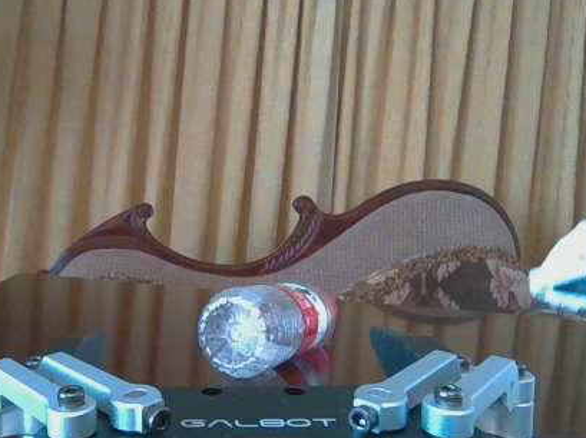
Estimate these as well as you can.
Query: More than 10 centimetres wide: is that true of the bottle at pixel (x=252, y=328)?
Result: no
